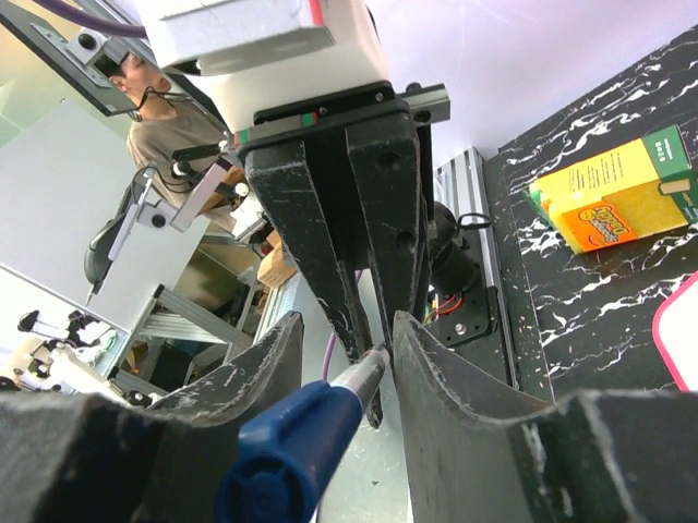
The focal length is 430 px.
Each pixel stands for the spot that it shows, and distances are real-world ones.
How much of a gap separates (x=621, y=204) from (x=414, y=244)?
35.2 cm

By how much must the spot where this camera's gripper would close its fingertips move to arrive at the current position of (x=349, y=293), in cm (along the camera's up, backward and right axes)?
(0.9, -1.7, 0.0)

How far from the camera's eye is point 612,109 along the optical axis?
579 mm

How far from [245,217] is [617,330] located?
1254mm

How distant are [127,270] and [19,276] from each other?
0.411 m

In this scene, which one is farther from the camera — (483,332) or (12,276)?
(12,276)

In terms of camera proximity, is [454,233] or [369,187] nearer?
[369,187]

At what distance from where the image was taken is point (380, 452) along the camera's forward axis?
20.42 inches

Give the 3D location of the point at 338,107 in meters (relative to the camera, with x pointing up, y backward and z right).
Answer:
(0.054, -0.146, -0.005)

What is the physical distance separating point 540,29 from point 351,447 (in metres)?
0.651

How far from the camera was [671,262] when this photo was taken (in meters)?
0.402

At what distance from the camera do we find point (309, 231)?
155mm

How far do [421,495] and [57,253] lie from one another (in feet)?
7.395

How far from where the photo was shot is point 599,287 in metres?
0.442

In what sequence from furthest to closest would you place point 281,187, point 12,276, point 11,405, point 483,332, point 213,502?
1. point 12,276
2. point 483,332
3. point 281,187
4. point 213,502
5. point 11,405

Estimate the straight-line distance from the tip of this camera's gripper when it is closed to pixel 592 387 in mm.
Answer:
339

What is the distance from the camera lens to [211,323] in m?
2.181

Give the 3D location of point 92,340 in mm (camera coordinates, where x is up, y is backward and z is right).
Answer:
(-361, -2052, -1267)

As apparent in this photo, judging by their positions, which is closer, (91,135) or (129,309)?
(129,309)

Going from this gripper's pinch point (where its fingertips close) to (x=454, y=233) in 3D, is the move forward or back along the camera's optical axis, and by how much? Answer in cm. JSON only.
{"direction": "forward", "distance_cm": 35.8}

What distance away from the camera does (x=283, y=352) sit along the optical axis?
10.6 cm

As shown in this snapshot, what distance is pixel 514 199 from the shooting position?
0.619 meters

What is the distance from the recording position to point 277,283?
1041 mm

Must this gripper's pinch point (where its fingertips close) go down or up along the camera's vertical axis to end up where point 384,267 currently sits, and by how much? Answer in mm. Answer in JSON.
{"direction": "up", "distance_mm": 19}

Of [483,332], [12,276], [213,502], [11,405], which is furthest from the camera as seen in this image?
[12,276]

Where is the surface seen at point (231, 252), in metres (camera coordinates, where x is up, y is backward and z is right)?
(0.096, -2.938, -0.837)

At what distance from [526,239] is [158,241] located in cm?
198.6
